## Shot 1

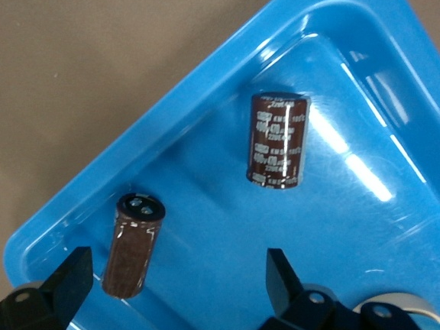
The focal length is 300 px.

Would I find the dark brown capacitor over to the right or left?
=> left
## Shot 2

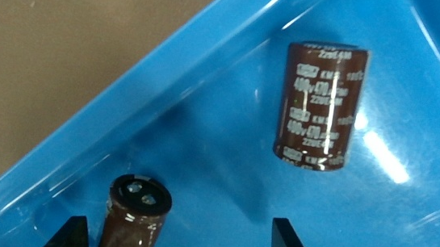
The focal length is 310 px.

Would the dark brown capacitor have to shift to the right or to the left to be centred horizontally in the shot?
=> left
